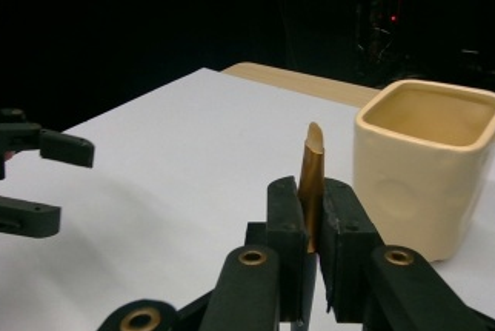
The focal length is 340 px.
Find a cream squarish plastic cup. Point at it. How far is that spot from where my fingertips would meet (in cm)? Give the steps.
Where the fingertips would meet: at (304, 203), depth ≈ 11.2 cm
Cream squarish plastic cup: at (428, 125), depth ≈ 26.6 cm
Ahead = object depth - fingertip depth = 26.6 - 11.2 = 15.4 cm
Right of the fingertips ≈ 11.1 cm
Down from the fingertips ≈ -5.4 cm
Straight-line distance = √(ahead² + right² + down²) = √(15.4² + 11.1² + (-5.4)²) = 19.7 cm
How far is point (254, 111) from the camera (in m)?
0.491
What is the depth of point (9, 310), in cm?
27.3
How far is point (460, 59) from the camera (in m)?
1.856
